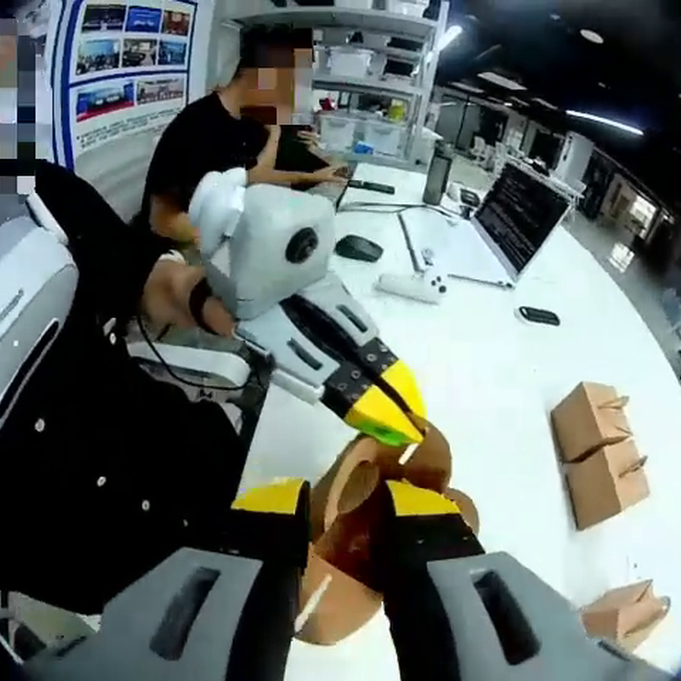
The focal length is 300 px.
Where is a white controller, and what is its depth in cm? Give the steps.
Pixel: (426, 287)
Opposite edges: (376, 286), (446, 286)
Size in pixels = 446 - 376 = 70 px
Actual size ≈ 12.7 cm
Distance = focal length · actual size / size in pixels = 300 · 12.7 / 70 = 54.4 cm
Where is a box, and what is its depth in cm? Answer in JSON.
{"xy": [589, 422], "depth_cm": 29.6}
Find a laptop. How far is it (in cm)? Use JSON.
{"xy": [493, 247], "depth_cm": 70.6}
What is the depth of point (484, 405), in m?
0.389
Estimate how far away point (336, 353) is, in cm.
19.5
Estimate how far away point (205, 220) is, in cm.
14.2
